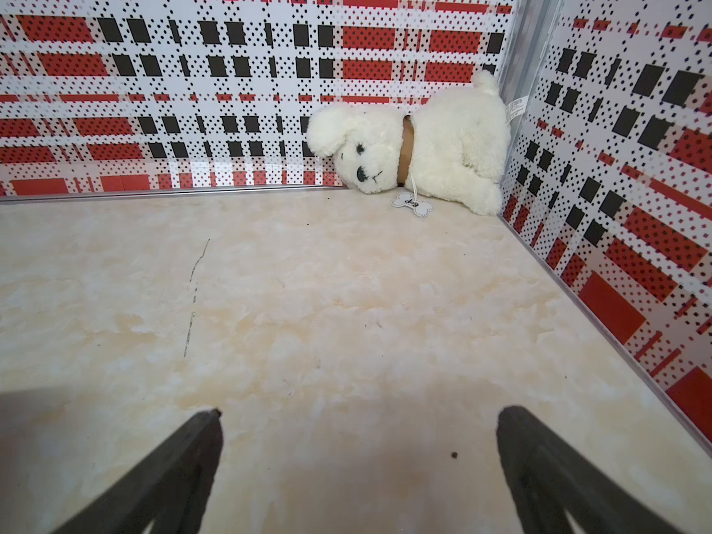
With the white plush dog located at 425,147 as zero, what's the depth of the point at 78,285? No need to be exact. -106 millimeters
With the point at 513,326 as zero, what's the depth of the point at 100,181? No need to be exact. 180 millimeters
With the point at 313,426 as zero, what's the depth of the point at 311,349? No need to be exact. 44 millimeters
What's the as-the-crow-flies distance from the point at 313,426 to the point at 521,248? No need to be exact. 296 millimeters
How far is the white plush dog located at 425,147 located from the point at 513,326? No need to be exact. 232 millimeters
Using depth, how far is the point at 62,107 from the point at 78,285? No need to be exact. 267 millimeters
